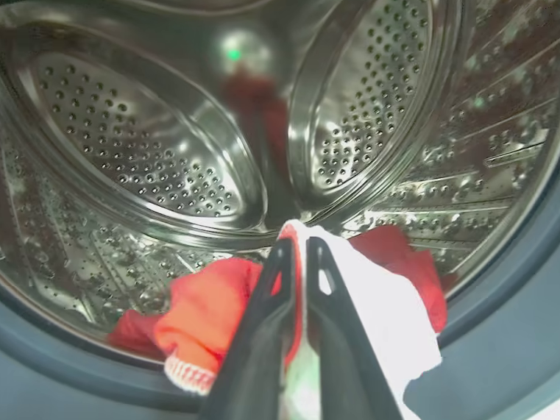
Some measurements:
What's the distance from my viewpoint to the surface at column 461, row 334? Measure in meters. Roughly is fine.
0.21 m

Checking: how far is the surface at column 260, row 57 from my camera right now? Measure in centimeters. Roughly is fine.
42 cm

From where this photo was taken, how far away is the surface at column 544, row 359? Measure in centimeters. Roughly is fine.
17 cm

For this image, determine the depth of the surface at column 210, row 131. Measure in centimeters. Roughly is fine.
46 cm

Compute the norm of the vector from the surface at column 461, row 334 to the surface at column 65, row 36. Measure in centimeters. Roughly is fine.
48 cm

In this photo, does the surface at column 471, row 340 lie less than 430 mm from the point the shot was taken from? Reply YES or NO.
YES

